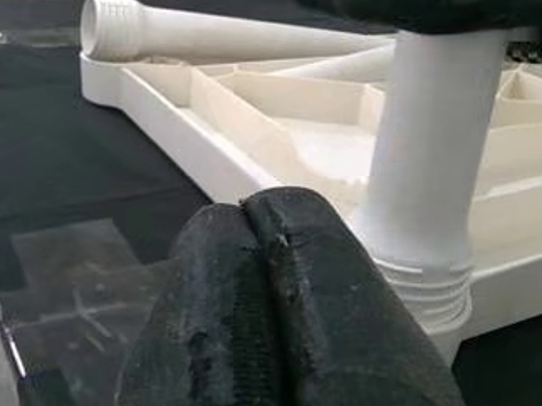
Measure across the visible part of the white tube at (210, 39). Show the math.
Real span ≈ 21.5 cm
Edge pixels: (82, 25), (335, 53)
Span in pixels = sqrt((335 - 82)^2 + (53 - 25)^2) = 255 px
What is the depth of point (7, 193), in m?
0.40
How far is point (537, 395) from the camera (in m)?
0.28
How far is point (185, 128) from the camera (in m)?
0.43
